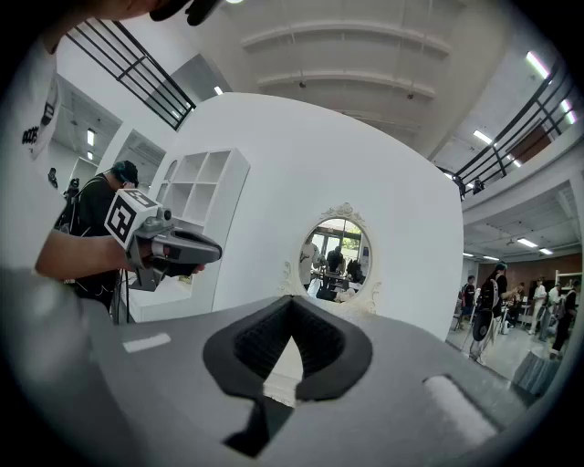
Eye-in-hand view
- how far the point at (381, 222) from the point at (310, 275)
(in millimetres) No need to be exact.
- 575 mm
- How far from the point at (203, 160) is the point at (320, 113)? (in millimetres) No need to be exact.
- 1209 mm
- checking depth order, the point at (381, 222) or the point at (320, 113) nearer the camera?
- The point at (381, 222)
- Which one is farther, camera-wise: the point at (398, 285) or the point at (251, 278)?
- The point at (251, 278)
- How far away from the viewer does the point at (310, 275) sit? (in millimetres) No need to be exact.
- 864 mm
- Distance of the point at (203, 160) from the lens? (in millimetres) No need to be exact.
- 1054 mm
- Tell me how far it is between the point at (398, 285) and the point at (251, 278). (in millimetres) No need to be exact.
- 984 mm
